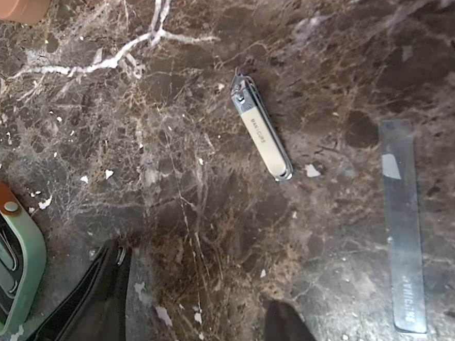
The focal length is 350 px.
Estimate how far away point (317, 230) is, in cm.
17.9
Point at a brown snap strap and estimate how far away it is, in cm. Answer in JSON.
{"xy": [6, 204], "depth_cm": 31.6}
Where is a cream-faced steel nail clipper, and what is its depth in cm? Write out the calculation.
Location: (261, 128)
Edge pixels: (236, 77), (285, 180)
Apparent span = sqrt((285 - 236)**2 + (180 - 77)**2) = 114 px
Actual span ~ 5.8 cm
Distance from the camera = focal length * actual span / apparent span = 350 * 5.8 / 114 = 17.8 cm
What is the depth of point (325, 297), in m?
0.177
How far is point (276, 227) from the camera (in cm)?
19.1
